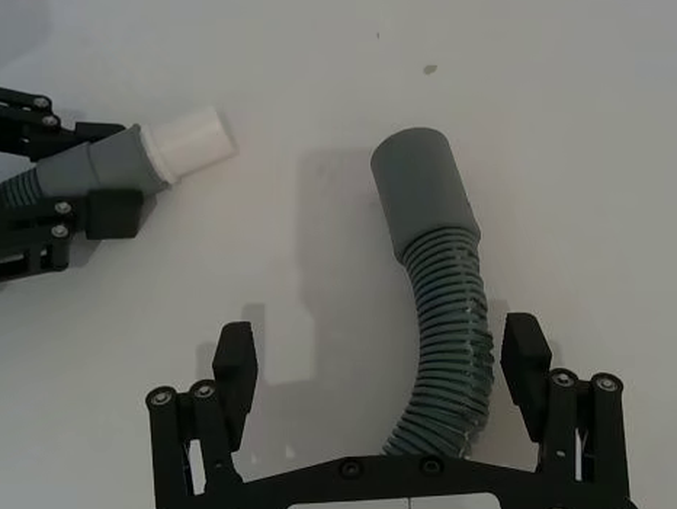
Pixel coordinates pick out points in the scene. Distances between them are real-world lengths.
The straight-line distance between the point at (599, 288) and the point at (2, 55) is 23.4 cm.
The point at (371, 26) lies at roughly 20.8 cm from the camera.
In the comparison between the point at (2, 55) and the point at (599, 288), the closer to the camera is the point at (599, 288).
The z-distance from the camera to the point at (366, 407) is 15.9 cm.
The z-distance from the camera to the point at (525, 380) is 15.1 cm.
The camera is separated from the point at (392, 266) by 17.3 cm.
